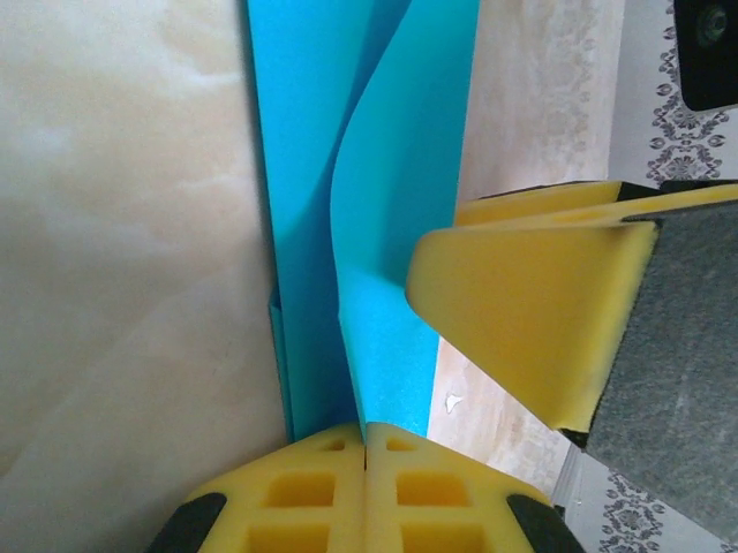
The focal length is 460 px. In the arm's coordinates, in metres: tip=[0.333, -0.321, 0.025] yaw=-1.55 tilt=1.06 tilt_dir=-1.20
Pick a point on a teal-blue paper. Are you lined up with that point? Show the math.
Teal-blue paper: pixel (329, 72)
Going straight down, the gripper lands at: (327, 433)
Gap right in the picture ~ -0.009 m
Gap up in the picture ~ 0.071 m
Picture right, in the arm's axes = (cos(yaw), sin(yaw)) = (cos(-1.55), sin(-1.55)) = (0.021, -1.000)
Picture up, in the arm's axes = (-sin(yaw), cos(yaw)) = (1.000, 0.021)
Move = gap right * picture right + gap up * picture up = -0.009 * (0.021, -1.000) + 0.071 * (1.000, 0.021) = (0.071, 0.010) m
Goal = tip + move = (0.333, -0.321) + (0.071, 0.010) = (0.404, -0.311) m
Length of the move = sqrt(0.071**2 + 0.010**2) = 0.072 m
Lined up (within 0.02 m)? 0.072 >= 0.02, so no
